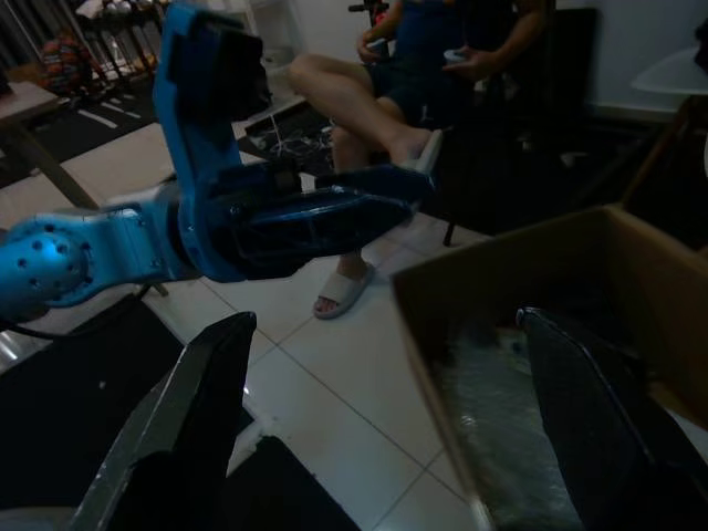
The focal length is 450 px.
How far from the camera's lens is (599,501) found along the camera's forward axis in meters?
0.074

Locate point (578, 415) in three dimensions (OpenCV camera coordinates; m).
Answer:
(0.042, 0.029, 0.083)

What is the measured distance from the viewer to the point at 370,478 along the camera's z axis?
894mm

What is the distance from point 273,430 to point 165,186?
89.5cm

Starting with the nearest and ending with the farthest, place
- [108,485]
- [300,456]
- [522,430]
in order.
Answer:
[108,485] → [522,430] → [300,456]

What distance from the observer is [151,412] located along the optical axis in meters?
0.073

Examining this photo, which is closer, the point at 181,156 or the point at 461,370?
the point at 181,156

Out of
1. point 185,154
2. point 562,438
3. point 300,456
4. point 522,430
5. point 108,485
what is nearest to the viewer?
point 108,485

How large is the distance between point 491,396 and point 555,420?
475 millimetres

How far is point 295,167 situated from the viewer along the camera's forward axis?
0.212m

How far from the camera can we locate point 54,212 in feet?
0.758

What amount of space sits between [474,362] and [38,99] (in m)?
1.310

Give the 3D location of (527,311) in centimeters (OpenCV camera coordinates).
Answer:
(4.1, 1.3, 10.6)

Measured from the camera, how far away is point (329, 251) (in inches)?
7.44

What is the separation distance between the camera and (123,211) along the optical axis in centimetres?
22.3

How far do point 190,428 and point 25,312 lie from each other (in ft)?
0.738

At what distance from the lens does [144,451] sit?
0.065 metres

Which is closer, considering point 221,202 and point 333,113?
point 221,202

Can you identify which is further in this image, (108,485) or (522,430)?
(522,430)

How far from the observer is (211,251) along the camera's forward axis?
196 mm

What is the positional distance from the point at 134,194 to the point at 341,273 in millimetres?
1060

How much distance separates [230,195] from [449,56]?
1200mm

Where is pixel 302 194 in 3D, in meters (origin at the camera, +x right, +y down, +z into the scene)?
(-0.022, -0.027, 0.195)
